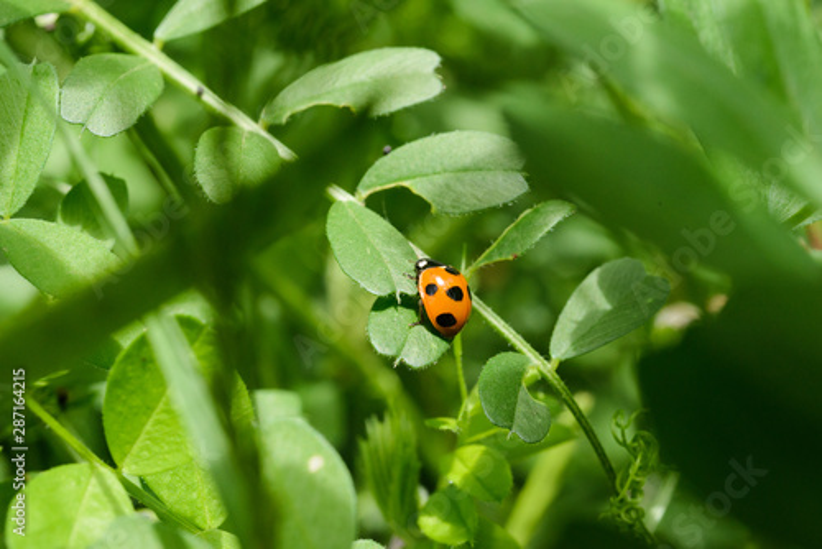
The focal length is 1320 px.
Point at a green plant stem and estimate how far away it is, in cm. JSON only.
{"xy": [553, 382], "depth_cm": 11.3}
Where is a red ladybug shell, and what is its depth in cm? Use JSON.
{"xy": [443, 296], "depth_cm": 11.8}
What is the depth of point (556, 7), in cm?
8.9
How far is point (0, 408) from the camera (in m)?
0.117
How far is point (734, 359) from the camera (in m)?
0.088
